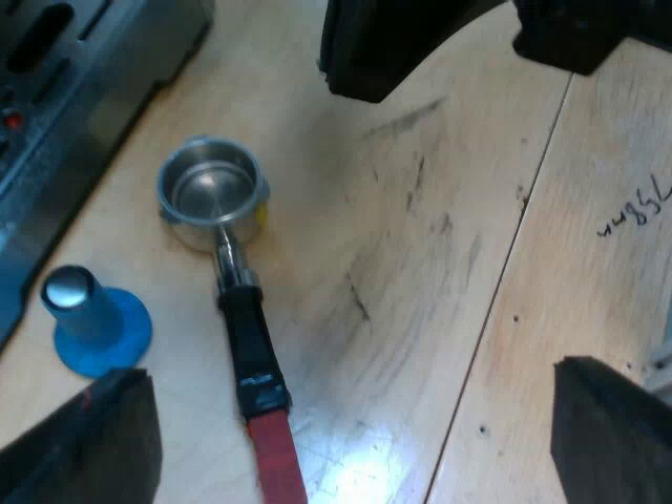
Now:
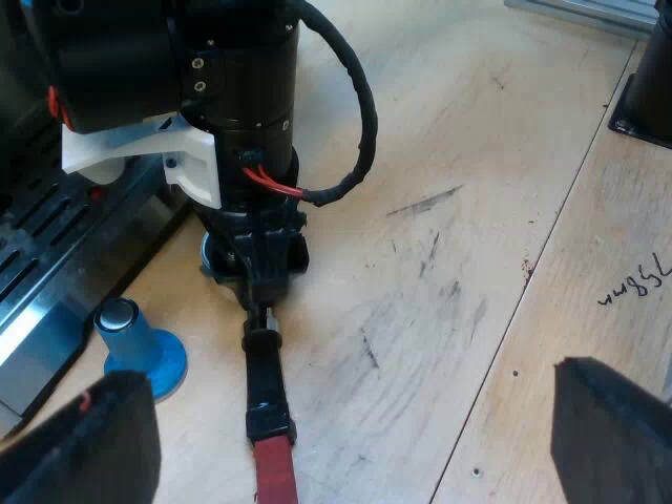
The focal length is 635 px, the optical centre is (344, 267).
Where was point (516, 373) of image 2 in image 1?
[516, 318]
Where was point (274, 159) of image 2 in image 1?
moved
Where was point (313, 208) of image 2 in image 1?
[276, 127]
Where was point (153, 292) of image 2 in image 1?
[100, 241]
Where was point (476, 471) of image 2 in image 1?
[482, 430]
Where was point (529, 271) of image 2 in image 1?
[524, 200]
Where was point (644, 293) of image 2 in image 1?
[643, 221]
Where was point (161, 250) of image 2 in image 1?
[99, 186]
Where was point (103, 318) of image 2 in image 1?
[51, 293]
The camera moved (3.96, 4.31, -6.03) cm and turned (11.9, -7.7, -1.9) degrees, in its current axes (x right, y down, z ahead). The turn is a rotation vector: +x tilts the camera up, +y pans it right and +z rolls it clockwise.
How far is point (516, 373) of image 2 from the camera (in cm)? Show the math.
Match in image 1: (516, 318)
Lens distortion: small
With the camera's turn undone = (516, 318) rotated by (-11.9, 7.7, 1.9) degrees = (617, 469)
Parallax in x = 617 − 516 = 101 px
Pixels from centre = 617 − 344 = 273 px
Depth = (focal length × move right − pixels from centre × move ahead) / parallax = (635 × 3.96 − 273 × (-6.03)) / 101 = (2514.6 − (-1646.19)) / 101 = 4160.79 / 101 = 41.2 cm
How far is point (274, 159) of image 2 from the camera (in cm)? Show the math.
Match in image 1: it moved, so can't triangulate
Estimated depth ≈ 32.6 cm
